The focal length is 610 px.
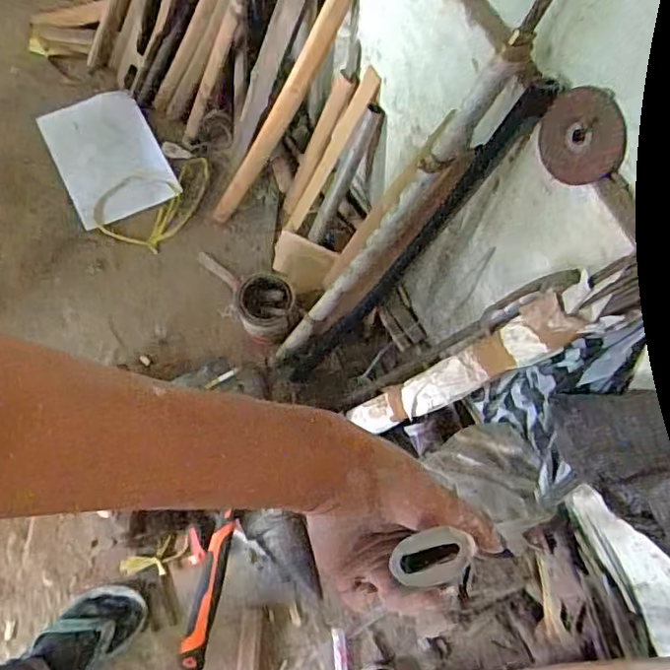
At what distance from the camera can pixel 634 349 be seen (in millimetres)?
665

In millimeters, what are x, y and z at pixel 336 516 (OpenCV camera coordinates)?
(1, 94, 315)

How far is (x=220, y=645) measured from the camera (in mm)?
1016

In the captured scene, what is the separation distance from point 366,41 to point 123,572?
0.986 m

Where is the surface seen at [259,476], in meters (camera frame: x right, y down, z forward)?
(-0.036, 0.067, 0.290)

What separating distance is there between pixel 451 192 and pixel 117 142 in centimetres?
91.6

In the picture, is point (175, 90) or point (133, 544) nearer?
point (133, 544)

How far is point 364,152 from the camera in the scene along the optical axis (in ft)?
3.743

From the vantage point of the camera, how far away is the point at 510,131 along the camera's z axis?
737mm

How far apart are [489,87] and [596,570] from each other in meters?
0.706

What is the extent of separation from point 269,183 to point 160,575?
821mm

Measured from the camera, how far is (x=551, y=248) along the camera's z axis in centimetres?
78.2

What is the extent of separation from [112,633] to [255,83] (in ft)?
3.405

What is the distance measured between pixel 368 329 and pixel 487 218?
14.59 inches

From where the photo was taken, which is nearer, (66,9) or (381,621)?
(381,621)

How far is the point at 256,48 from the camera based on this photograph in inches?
48.60

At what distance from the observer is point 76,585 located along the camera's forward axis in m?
1.045

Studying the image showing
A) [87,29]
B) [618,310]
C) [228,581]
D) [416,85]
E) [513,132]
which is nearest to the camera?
[618,310]

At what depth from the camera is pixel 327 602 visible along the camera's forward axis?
41.56 inches

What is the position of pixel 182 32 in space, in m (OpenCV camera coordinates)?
(-0.328, -0.653, 1.320)

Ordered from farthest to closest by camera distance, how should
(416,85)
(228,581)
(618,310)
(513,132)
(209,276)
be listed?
(209,276), (228,581), (416,85), (513,132), (618,310)

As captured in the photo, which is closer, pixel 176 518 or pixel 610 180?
pixel 610 180

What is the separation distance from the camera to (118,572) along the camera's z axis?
1.051 metres
